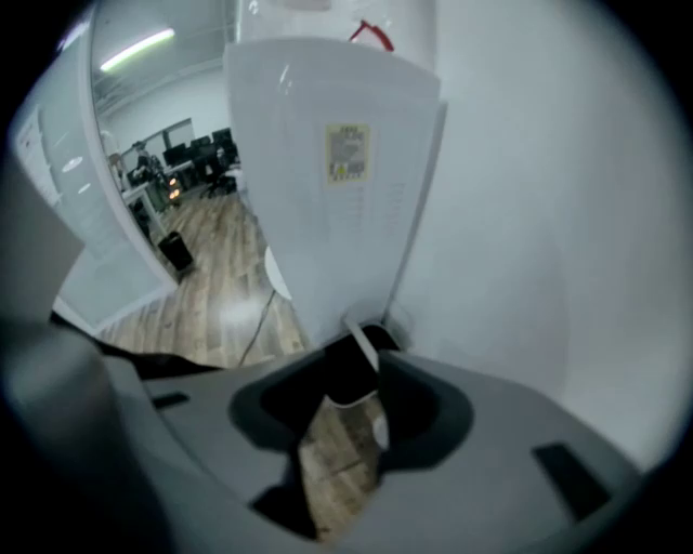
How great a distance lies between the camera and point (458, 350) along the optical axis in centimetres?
31.6

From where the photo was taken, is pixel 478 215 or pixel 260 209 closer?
pixel 260 209

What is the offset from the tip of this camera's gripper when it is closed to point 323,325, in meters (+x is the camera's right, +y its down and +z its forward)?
(-0.057, 0.077, 0.299)

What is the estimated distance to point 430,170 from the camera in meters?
0.23

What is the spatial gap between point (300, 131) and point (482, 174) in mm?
238

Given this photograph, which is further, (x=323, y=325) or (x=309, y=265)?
(x=323, y=325)

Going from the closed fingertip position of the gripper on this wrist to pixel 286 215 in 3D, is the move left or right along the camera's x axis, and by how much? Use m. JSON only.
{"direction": "left", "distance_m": 0.067}

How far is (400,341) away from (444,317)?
26.0 cm

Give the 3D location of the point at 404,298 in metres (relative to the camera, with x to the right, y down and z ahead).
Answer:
(0.159, 0.067, 0.445)

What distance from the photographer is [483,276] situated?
0.22 meters

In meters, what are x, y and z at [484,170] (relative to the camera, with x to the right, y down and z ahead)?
(0.188, -0.144, 0.163)

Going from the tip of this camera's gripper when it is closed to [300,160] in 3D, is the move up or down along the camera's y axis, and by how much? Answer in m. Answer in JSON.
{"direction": "up", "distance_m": 0.173}

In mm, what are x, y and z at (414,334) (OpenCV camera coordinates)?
(200, 183, 458)

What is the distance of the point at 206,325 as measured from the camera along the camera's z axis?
703 millimetres

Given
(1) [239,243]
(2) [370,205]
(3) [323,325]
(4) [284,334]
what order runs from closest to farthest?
(2) [370,205] → (3) [323,325] → (4) [284,334] → (1) [239,243]

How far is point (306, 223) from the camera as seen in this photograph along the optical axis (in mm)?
204

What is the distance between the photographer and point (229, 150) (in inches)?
73.00

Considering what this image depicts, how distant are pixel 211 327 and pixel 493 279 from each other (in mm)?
1110

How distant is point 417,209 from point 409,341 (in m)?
0.41

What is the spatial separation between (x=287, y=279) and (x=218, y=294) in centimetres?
92.9

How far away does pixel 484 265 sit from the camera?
216 mm

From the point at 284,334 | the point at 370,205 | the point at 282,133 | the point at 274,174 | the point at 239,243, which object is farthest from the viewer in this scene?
the point at 239,243

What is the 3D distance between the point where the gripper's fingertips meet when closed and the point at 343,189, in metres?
0.18

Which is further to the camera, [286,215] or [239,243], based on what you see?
[239,243]

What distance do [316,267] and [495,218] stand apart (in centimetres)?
28.2

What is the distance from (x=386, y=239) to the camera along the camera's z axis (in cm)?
30.1

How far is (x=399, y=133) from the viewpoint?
166 millimetres
